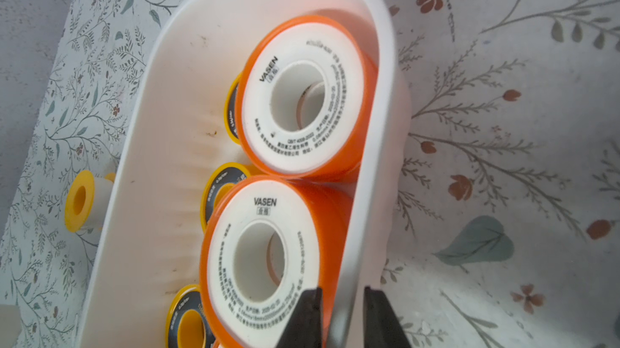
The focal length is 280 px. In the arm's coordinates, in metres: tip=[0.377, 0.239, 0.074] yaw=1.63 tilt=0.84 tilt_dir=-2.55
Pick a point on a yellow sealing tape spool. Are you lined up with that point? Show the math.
Yellow sealing tape spool: at (188, 335)
Where the gripper would land if lowered straight down: (342, 307)
Error right in the picture ~ -0.137 m
Error up in the picture ~ -0.043 m
Picture right, in the arm's axes = (cos(yaw), sin(yaw)) = (cos(1.63), sin(1.63)) = (-0.059, 0.998)
Picture up, in the arm's axes = (-sin(yaw), cos(yaw)) = (-0.998, -0.059)
Move = error right * picture right + error up * picture up = -0.137 * (-0.059, 0.998) + (-0.043) * (-0.998, -0.059) = (0.051, -0.134) m
Target = tip + move = (0.377, 0.239) + (0.051, -0.134) = (0.428, 0.105) m
Length of the move = sqrt(0.051**2 + (-0.134)**2) = 0.143 m
Lined up (within 0.02 m)? 0.143 >= 0.02, so no
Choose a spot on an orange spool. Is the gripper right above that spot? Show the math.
Orange spool: at (307, 61)
Where the gripper would land if lowered straight down: (342, 307)
Error right in the picture ~ -0.023 m
Error up in the picture ~ 0.093 m
Picture right, in the arm's axes = (cos(yaw), sin(yaw)) = (cos(1.63), sin(1.63)) = (-0.059, 0.998)
Picture up, in the arm's axes = (-sin(yaw), cos(yaw)) = (-0.998, -0.059)
Move = error right * picture right + error up * picture up = -0.023 * (-0.059, 0.998) + 0.093 * (-0.998, -0.059) = (-0.091, -0.028) m
Target = tip + move = (0.377, 0.239) + (-0.091, -0.028) = (0.286, 0.211) m
Length of the move = sqrt((-0.091)**2 + (-0.028)**2) = 0.095 m
Lined up (within 0.02 m)? 0.095 >= 0.02, so no
